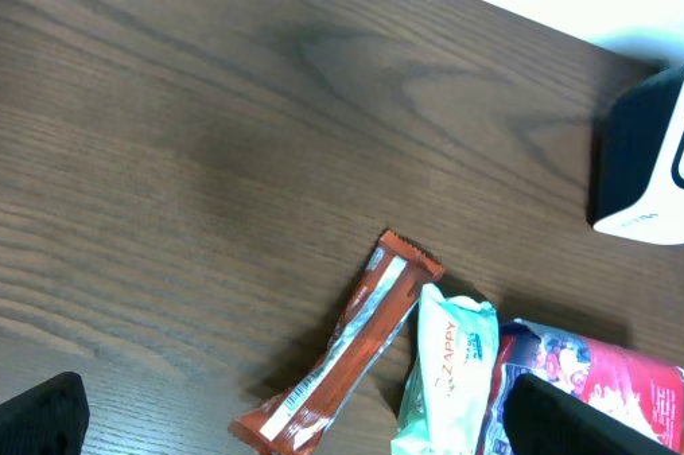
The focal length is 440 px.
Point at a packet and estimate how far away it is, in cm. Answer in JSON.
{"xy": [282, 428], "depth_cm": 25.4}
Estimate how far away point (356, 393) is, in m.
0.303
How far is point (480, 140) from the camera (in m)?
0.348
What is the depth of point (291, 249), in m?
0.308
